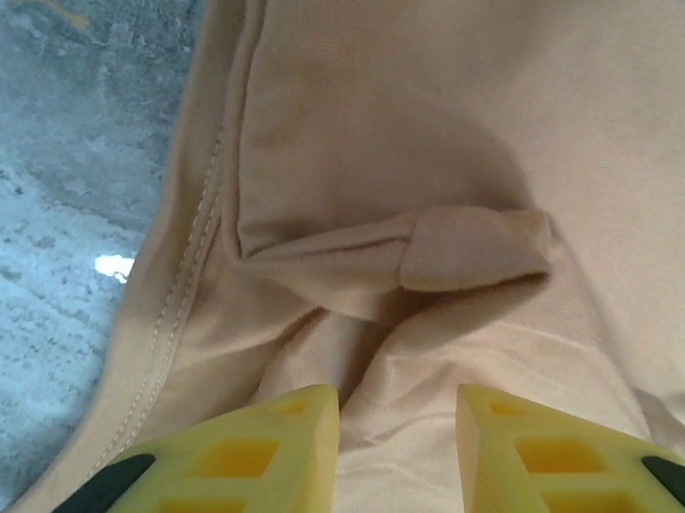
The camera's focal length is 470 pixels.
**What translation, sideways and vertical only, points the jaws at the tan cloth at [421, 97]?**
Right: 5 mm, up: 55 mm

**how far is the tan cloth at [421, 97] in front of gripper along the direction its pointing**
29 mm

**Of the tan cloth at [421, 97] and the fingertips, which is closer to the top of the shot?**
The tan cloth at [421, 97]

